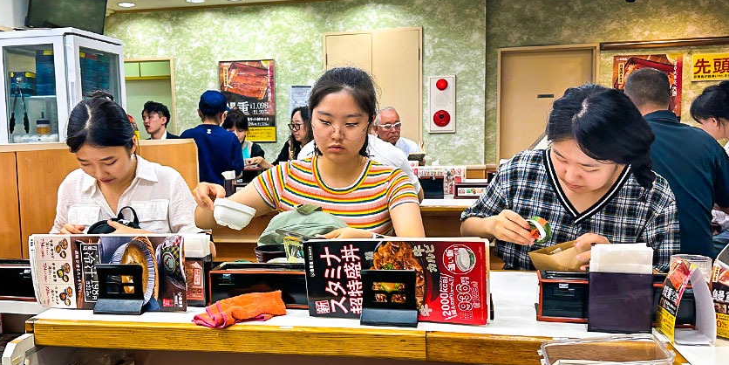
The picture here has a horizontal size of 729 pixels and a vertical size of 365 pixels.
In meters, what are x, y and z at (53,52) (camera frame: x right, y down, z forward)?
(-2.39, -0.99, 4.39)

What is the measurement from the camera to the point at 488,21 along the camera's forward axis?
731cm

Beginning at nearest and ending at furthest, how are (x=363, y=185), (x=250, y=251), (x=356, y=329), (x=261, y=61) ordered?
(x=356, y=329) → (x=363, y=185) → (x=250, y=251) → (x=261, y=61)

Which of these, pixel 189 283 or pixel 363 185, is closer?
pixel 189 283

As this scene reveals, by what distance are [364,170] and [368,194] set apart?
8 centimetres

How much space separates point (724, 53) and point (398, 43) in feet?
12.9

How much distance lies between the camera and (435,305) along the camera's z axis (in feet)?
4.22

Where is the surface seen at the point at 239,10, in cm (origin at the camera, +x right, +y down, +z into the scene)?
(-165, -227, 753)

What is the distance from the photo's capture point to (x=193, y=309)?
4.68 ft

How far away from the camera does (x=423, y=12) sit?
7.08m

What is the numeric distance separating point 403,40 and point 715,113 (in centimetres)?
399

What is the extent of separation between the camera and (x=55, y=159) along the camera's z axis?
2527mm

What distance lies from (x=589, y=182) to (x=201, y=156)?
11.6 ft

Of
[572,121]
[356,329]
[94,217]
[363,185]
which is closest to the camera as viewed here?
[356,329]

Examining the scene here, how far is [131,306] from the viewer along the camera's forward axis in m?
1.40

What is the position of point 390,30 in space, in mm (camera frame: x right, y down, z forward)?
(324, -1900, 7157)

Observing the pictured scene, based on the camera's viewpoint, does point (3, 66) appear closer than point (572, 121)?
No

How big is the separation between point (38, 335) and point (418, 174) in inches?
116

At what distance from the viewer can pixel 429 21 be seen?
7076mm

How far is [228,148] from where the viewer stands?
15.0 ft

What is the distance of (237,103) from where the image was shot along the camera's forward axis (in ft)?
25.2

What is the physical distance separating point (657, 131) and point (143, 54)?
7.07 metres

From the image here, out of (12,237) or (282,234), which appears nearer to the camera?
(282,234)
